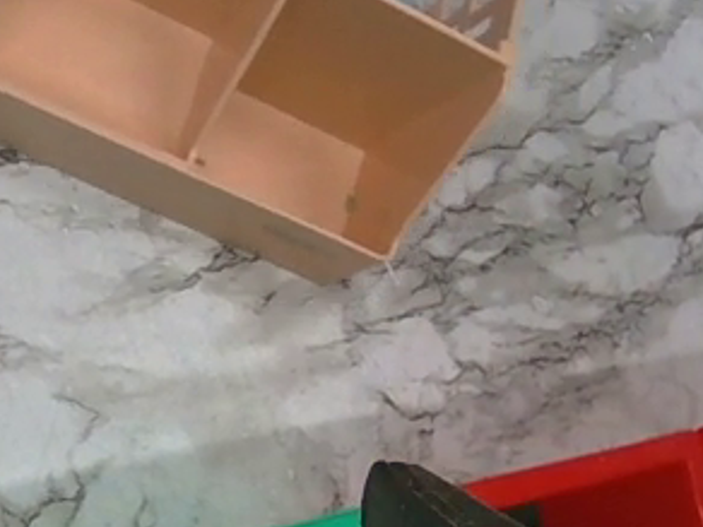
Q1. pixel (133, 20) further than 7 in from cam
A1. Yes

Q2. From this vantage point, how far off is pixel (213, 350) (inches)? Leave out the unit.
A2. 15.3

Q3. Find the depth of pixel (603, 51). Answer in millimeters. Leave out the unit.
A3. 529

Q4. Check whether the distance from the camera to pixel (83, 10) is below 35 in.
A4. Yes

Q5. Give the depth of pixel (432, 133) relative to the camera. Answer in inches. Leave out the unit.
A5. 15.5

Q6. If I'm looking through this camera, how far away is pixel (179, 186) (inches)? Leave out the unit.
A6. 14.1

